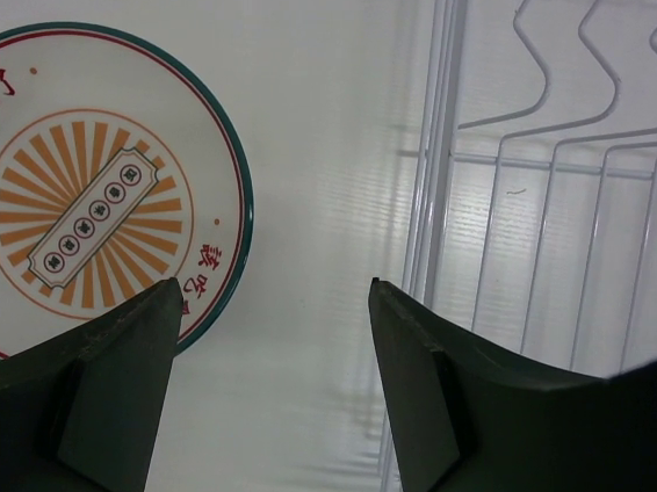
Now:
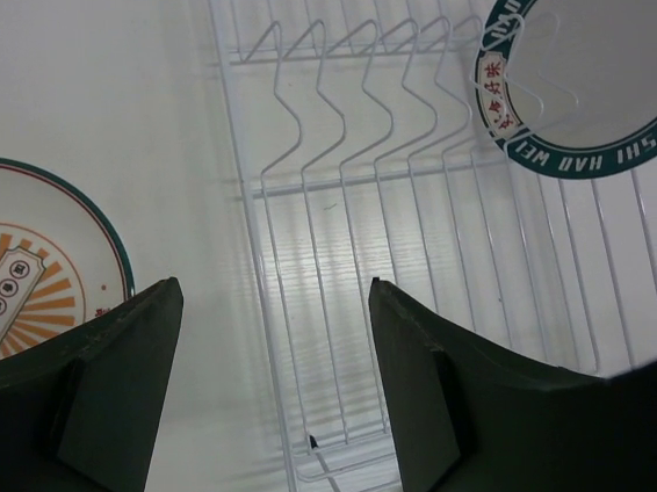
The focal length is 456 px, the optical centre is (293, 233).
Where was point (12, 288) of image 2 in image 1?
[119, 194]
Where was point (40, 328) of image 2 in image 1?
[138, 247]
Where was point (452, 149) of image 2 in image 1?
out of view
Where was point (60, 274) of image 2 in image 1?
[173, 192]
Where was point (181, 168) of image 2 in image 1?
[342, 96]
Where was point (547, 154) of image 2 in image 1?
out of view
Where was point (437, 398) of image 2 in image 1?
on the gripper
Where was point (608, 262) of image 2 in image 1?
out of view
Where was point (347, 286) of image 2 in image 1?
[505, 298]
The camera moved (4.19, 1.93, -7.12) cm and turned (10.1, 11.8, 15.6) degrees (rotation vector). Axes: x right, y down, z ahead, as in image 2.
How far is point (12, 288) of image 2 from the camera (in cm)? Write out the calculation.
In image 1: (119, 194)
Lens distortion: small
With the camera's turn undone = (119, 194) rotated by (-10.1, -11.8, -15.6) degrees = (6, 342)
Disparity in y = 342 - 288 = 54 px
Pixels from centre = 342 - 233 = 109 px
Depth = (focal length * move down - pixels from centre * move ahead) / disparity = (456 * 1.93 - 109 * (-7.12)) / 54 = (880.08 - (-776.08)) / 54 = 1656.16 / 54 = 30.7 cm
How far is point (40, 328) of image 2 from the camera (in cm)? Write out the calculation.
In image 1: (138, 247)
Lens distortion: small
With the camera's turn undone = (138, 247) rotated by (-10.1, -11.8, -15.6) degrees = (41, 395)
Disparity in y = 395 - 328 = 67 px
Pixels from centre = 395 - 233 = 162 px
Depth = (focal length * move down - pixels from centre * move ahead) / disparity = (456 * 1.93 - 162 * (-7.12)) / 67 = (880.08 - (-1153.44)) / 67 = 2033.52 / 67 = 30.4 cm
